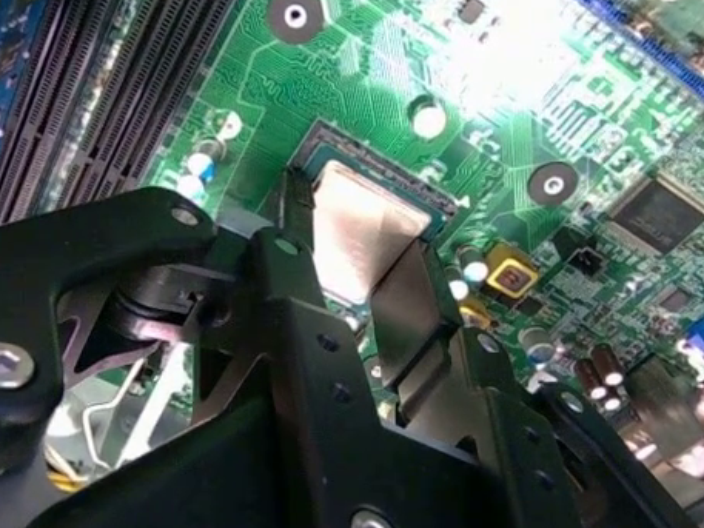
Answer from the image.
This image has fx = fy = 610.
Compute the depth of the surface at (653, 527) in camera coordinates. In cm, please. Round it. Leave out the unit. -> 10
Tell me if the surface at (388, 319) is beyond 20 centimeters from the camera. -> no
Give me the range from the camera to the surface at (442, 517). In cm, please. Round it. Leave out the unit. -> 8
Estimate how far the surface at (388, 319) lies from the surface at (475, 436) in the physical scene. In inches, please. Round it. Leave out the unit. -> 2
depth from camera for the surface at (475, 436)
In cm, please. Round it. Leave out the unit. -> 10
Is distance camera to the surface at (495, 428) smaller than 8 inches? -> yes
